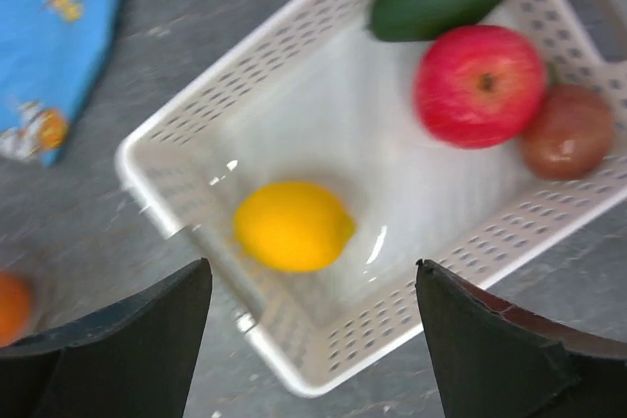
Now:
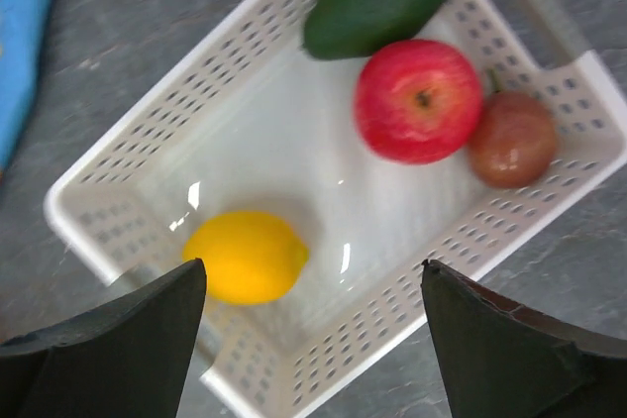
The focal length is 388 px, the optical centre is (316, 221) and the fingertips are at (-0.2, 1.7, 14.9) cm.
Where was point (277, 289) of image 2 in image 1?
[320, 260]
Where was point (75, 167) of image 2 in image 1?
[146, 125]
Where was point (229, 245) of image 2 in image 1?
[278, 213]
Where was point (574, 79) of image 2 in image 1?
out of view
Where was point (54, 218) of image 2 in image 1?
[126, 169]
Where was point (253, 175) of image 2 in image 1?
[307, 148]
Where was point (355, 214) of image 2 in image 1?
[403, 193]
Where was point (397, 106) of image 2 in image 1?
[460, 88]
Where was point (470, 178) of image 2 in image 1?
[519, 169]
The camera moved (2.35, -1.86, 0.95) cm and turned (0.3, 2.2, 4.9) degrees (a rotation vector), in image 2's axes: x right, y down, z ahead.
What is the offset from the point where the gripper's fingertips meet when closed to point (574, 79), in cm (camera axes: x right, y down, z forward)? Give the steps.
In image 1: out of view, so can't triangulate
Depth by eye ≈ 22.1 cm
Right of the camera ≈ 14.9 cm
Down from the camera ≈ -8.2 cm
From the fingertips = (right, down, depth) - fingertips = (14.9, -8.2, 22.1) - (-0.2, 1.7, 14.9) = (15.1, -9.9, 7.2) cm
Between the fingers? no
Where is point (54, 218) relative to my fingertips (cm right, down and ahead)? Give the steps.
In image 1: (126, 169)
Lens distortion: small
Corrected for the turn = (126, 169) rotated by (-0.3, -2.2, -4.9) degrees = (104, 187)
Disparity in x = 104 - 54 = 50 px
Pixels from centre = 104 - 316 = -212 px
Depth = (focal length * move right - pixels from centre * move ahead) / disparity = (388 * 2.35 - (-212) * 0.95) / 50 = (911.8 - (-201.4)) / 50 = 1113.2 / 50 = 22.3 cm
Right of the camera ≈ -15.3 cm
Down from the camera ≈ -0.2 cm
From the fingertips = (right, down, depth) - fingertips = (-15.3, -0.2, 22.3) - (-0.2, 1.7, 14.9) = (-15.1, -1.9, 7.4) cm
Between the fingers? no
